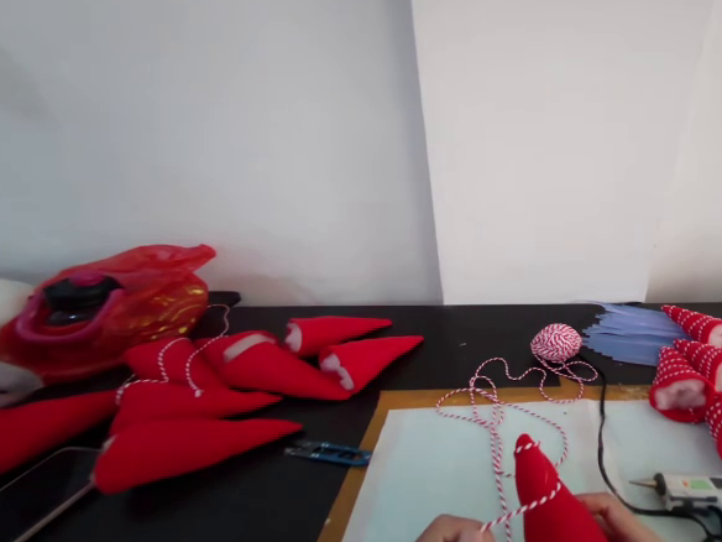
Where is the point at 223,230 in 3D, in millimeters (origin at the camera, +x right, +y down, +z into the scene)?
(-258, -119, 1006)

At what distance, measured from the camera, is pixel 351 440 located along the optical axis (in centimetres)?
55.7

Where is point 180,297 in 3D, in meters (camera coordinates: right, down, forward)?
(-0.279, 0.052, 0.888)

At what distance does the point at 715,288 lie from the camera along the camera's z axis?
27.89 inches

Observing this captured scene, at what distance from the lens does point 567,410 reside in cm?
48.9

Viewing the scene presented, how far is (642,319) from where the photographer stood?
61.7 cm

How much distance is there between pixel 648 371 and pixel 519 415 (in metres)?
0.223

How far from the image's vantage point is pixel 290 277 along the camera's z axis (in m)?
0.978

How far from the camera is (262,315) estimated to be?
53.57 inches

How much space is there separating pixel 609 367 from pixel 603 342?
0.219 feet

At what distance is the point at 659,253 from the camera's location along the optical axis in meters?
0.712

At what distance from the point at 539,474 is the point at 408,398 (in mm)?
327

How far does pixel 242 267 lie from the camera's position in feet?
3.371

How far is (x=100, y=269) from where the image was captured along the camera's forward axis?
864 millimetres

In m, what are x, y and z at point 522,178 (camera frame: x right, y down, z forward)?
(0.310, -0.253, 0.741)

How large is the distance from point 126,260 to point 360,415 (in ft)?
1.847

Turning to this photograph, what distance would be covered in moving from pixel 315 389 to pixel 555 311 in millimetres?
426

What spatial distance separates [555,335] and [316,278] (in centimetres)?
54.3
